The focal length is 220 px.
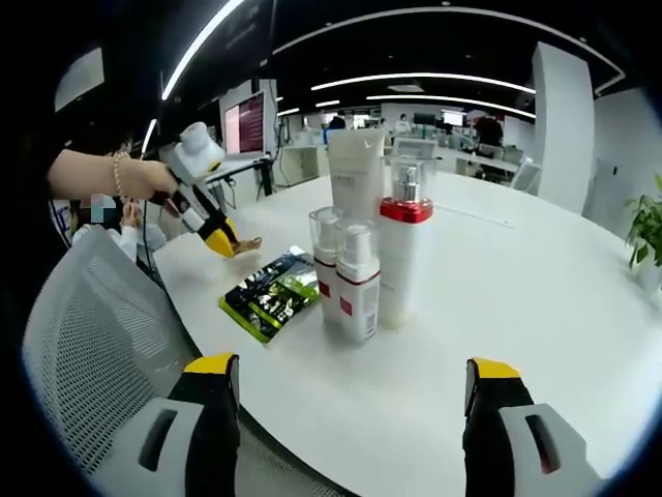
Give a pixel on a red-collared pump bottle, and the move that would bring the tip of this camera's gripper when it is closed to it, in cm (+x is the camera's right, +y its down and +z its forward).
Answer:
(403, 259), offset (3.8, -5.4, 4.5)

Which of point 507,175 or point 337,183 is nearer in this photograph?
point 337,183

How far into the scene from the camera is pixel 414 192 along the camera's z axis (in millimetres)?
154

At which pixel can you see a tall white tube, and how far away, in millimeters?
[357,176], 174 millimeters

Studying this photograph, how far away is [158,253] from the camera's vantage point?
1.358ft

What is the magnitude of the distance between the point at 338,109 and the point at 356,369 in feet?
19.03

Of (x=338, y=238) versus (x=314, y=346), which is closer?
(x=338, y=238)

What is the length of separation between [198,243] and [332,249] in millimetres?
428

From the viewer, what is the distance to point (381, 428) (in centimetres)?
13.2

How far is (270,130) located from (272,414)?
0.77 meters

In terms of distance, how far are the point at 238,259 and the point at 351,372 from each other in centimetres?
28.6

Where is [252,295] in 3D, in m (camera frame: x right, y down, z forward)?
(-0.120, 0.050, 0.269)

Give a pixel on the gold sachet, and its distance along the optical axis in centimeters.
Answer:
(245,245), 33.2 centimeters

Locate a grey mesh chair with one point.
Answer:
[93, 342]

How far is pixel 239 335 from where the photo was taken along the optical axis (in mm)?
218

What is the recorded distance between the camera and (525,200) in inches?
25.24

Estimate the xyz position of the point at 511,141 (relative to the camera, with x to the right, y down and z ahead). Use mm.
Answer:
(3965, -2753, 3438)

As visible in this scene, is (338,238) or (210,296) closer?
(338,238)

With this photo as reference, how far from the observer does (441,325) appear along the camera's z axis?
21.7 centimetres

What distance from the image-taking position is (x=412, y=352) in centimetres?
19.3

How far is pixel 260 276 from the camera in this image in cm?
30.2
